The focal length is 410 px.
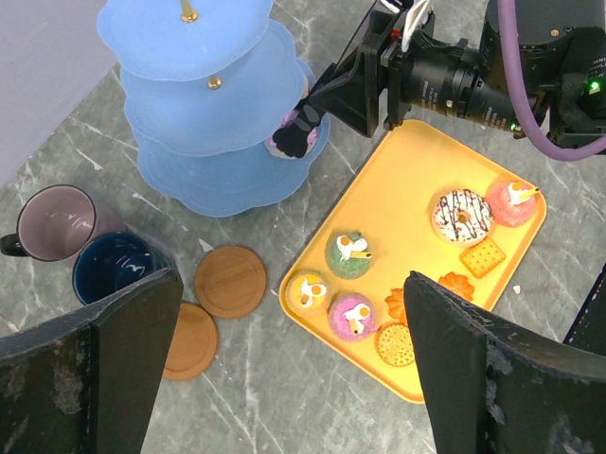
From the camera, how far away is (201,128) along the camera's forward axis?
452 mm

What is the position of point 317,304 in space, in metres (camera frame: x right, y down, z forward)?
(0.017, 0.088, 0.466)

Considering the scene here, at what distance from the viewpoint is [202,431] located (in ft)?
1.523

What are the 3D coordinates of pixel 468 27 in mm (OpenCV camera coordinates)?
(242, -291, 592)

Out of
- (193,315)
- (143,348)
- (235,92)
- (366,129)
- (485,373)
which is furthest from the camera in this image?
(193,315)

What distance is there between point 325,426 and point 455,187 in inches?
13.04

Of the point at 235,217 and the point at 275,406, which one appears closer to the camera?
the point at 275,406

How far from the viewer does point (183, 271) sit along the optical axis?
515mm

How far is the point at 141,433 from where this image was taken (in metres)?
0.116

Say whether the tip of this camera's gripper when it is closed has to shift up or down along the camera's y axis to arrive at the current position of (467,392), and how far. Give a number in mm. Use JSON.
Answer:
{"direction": "down", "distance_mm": 18}

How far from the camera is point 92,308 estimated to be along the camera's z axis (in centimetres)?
10.4

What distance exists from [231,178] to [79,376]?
467mm

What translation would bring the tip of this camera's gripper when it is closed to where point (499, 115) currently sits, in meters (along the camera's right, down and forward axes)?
(0.163, -0.108, 0.177)

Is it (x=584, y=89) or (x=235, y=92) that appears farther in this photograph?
(x=235, y=92)

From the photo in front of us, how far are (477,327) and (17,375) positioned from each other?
0.089 metres

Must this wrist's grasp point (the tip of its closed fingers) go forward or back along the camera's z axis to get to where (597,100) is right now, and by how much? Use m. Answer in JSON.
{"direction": "forward", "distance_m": 0.143}

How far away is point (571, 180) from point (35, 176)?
0.718 meters

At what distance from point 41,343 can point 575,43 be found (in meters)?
0.319

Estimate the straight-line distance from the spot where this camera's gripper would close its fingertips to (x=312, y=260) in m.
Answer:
0.359

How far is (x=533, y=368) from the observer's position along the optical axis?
0.064 m

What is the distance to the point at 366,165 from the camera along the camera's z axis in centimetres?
53.0

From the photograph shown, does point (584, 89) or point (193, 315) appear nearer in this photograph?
point (584, 89)

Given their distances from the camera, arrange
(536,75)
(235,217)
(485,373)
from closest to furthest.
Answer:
(485,373), (536,75), (235,217)

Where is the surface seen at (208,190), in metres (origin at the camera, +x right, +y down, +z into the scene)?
(-0.122, -0.047, 0.532)

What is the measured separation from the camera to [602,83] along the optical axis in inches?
11.35

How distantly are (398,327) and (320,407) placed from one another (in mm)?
127

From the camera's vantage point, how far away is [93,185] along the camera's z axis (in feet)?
1.817
